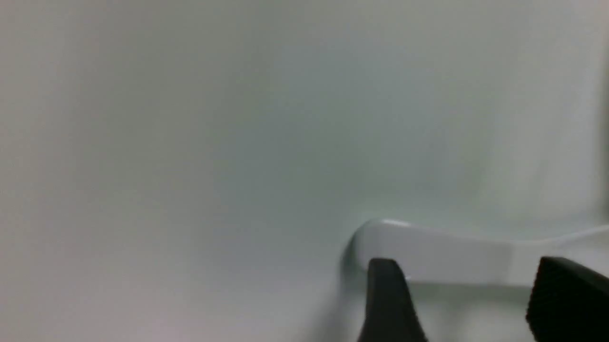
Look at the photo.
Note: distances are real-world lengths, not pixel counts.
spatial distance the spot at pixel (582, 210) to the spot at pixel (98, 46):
145 mm
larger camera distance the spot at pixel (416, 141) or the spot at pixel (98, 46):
the spot at pixel (416, 141)
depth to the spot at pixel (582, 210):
138 mm
